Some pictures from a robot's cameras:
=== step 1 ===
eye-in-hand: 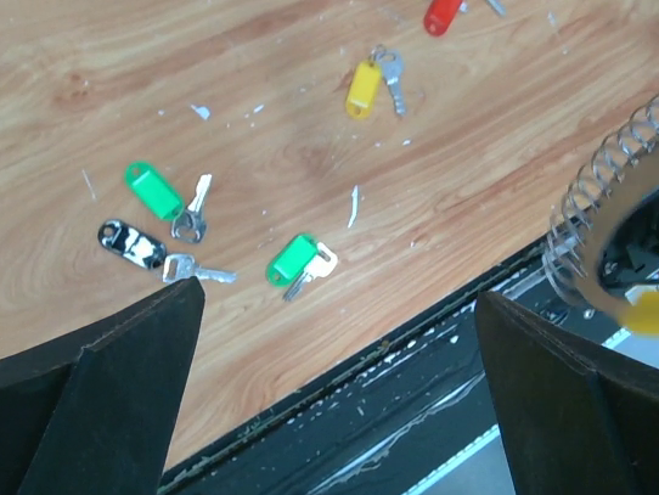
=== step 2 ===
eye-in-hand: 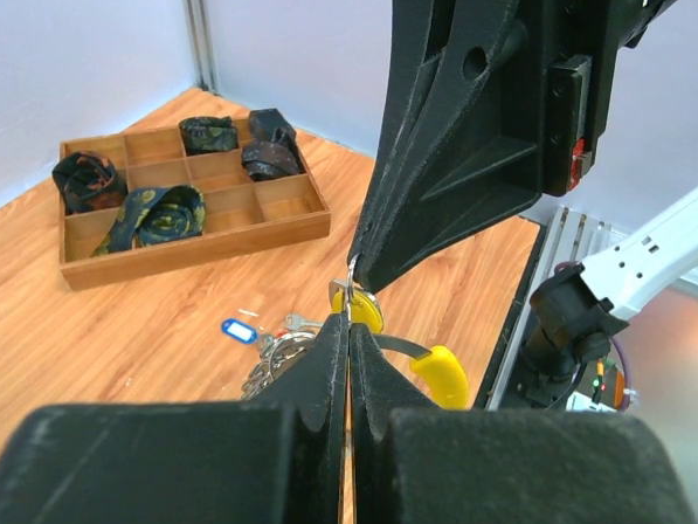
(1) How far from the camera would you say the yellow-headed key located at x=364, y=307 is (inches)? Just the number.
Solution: 6
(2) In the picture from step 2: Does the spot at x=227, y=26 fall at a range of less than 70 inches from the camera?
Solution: yes
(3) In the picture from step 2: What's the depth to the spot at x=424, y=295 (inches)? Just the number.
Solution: 25
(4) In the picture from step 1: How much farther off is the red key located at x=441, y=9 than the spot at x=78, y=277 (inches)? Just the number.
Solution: 2
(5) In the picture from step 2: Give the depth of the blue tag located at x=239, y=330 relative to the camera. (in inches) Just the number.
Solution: 22
